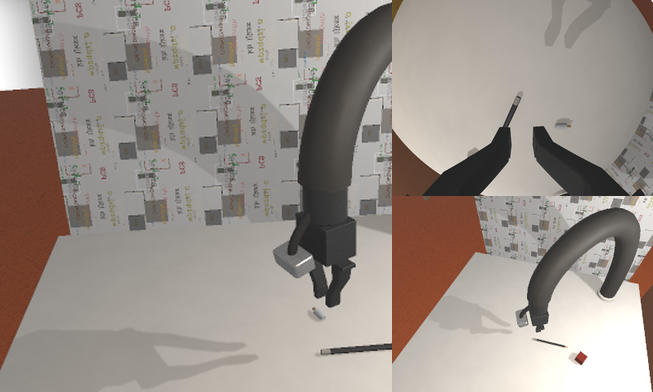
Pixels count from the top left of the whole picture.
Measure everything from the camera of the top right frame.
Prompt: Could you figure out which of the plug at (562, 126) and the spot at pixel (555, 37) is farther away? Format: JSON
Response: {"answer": "plug at (562, 126)"}

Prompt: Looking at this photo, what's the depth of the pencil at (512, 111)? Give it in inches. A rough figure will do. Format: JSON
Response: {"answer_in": 7}

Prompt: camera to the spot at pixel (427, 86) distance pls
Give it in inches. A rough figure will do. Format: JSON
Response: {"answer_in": 7}

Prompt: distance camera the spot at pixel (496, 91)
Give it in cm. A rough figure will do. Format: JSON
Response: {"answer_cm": 17}

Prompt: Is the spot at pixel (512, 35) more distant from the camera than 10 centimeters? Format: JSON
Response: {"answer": true}

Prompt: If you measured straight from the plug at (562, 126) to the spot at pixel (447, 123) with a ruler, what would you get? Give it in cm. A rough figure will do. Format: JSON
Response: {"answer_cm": 25}

